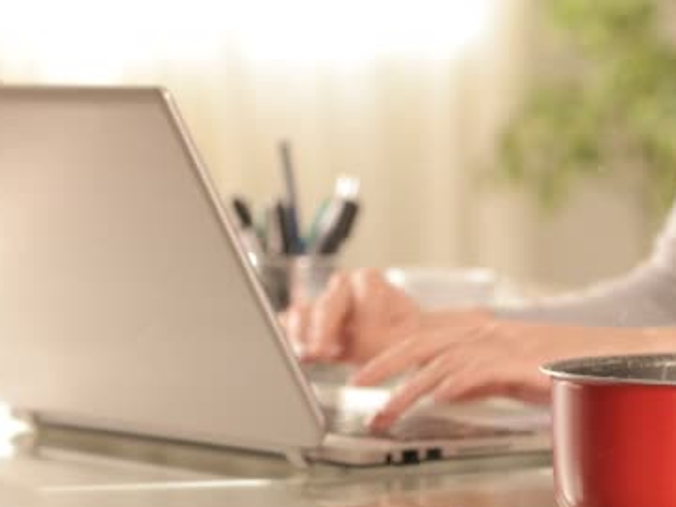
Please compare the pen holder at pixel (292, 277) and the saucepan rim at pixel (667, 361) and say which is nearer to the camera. saucepan rim
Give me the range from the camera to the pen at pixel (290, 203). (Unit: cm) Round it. 234
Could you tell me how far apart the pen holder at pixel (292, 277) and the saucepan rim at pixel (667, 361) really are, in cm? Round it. 98
